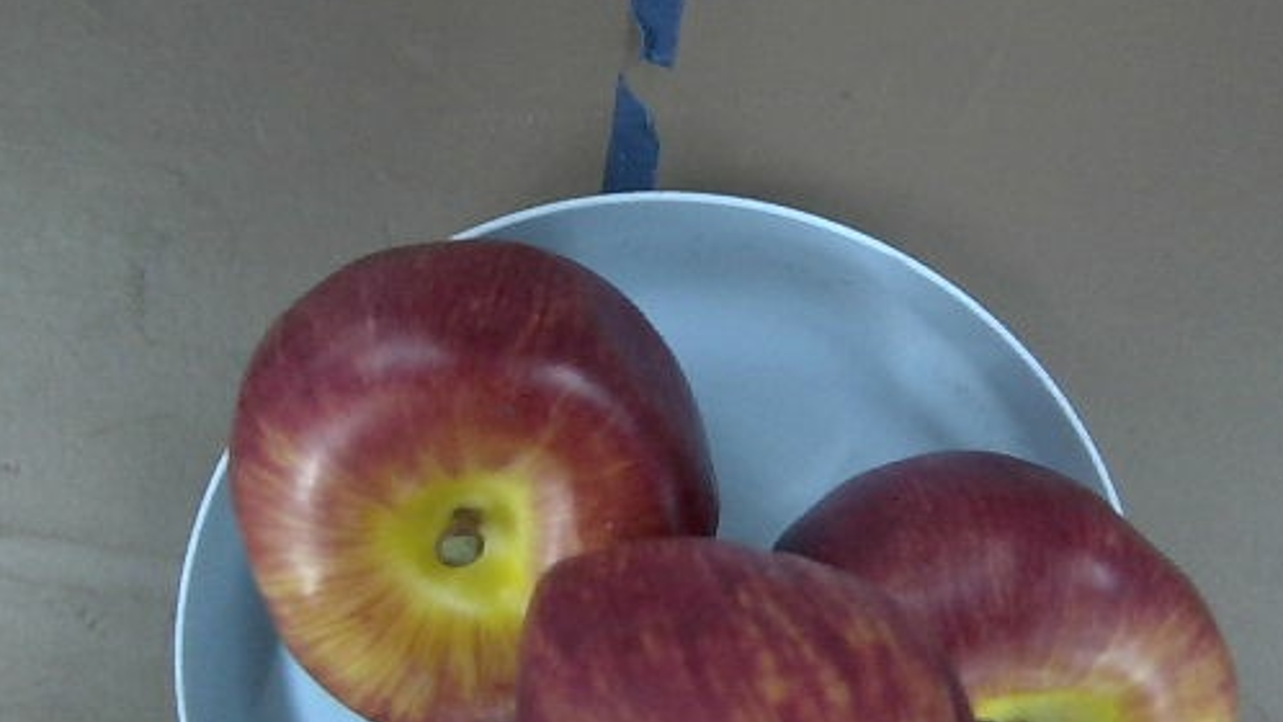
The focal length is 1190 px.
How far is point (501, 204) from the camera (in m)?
0.23
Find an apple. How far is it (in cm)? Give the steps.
Position in the image: (465, 419)
Edge pixels: (276, 623), (630, 299)
Span in pixels = √((630 − 276)² + (623 − 299)²) = 480 px
Real span ≈ 7.0 cm
Depth = focal length × real span / span in pixels = 1190 × 7.0 / 480 = 17.4 cm
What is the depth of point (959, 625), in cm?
17.1
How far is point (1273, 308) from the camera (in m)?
0.23
